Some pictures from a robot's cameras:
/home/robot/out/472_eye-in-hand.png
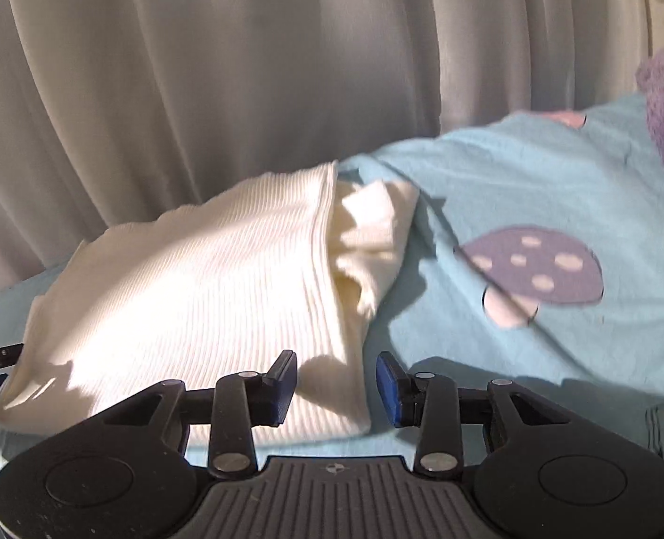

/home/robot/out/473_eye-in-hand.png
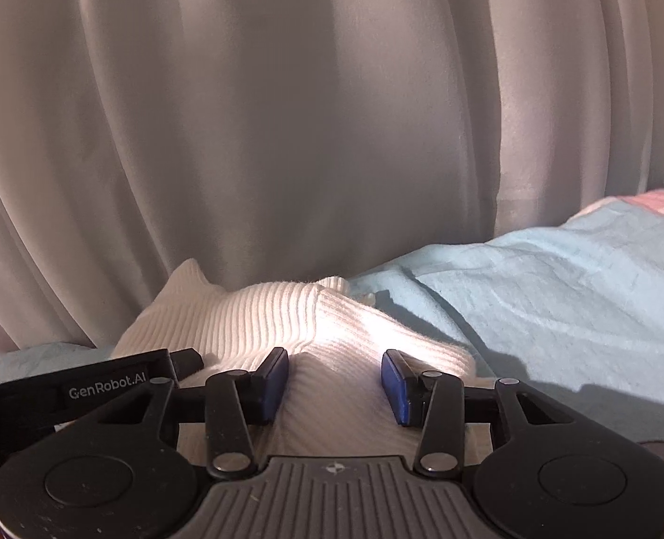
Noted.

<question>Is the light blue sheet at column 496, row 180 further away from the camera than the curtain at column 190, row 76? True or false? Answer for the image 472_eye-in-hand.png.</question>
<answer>false</answer>
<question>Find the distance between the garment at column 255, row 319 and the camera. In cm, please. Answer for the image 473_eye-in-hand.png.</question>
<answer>about 17.5 cm</answer>
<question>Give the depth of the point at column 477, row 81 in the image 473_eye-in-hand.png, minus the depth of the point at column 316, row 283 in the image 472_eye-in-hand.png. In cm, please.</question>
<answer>7.6 cm</answer>
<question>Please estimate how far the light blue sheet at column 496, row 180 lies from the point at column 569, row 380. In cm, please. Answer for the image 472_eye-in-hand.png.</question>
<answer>about 19.3 cm</answer>
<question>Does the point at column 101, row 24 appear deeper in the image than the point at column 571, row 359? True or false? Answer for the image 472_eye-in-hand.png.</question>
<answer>true</answer>
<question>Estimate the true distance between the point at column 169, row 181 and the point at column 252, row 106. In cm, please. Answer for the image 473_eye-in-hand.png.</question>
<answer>about 10.9 cm</answer>
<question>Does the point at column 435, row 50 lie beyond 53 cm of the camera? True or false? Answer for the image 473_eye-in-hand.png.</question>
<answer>false</answer>
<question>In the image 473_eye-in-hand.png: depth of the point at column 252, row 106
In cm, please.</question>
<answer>about 27.9 cm</answer>
